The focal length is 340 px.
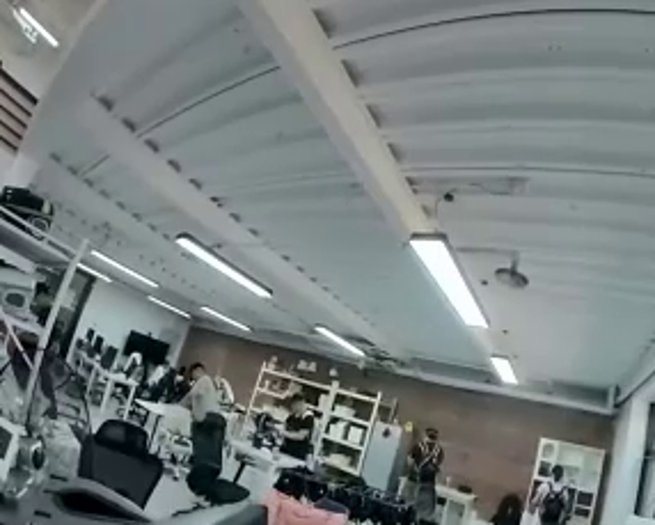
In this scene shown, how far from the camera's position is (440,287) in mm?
2142

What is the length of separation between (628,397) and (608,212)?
11.772ft

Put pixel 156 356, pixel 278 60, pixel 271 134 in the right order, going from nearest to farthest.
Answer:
pixel 278 60, pixel 271 134, pixel 156 356

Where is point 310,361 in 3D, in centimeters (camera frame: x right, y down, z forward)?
(-32.0, 153.4, 556.3)

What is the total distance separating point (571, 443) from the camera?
346.2 centimetres

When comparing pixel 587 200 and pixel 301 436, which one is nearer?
pixel 587 200

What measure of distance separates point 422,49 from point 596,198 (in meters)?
1.055

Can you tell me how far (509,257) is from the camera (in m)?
2.156

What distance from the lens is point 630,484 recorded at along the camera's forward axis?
2391mm

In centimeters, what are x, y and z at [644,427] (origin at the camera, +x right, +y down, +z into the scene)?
(370.5, 189.7, 261.8)

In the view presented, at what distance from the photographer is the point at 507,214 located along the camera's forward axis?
71.44 inches

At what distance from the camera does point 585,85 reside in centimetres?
100.8

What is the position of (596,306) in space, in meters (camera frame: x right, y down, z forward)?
(2.073, 0.259, 2.150)

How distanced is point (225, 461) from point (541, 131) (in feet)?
14.677

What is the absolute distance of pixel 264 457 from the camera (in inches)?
146.66

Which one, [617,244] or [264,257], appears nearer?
[617,244]

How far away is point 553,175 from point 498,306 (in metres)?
1.768

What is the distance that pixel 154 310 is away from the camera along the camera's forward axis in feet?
22.387

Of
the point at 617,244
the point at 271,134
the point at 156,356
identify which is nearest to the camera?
the point at 617,244

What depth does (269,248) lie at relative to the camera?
12.561ft

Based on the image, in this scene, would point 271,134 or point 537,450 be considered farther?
point 537,450

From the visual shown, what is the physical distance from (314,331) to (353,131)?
4068 mm

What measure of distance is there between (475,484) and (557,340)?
8.571ft
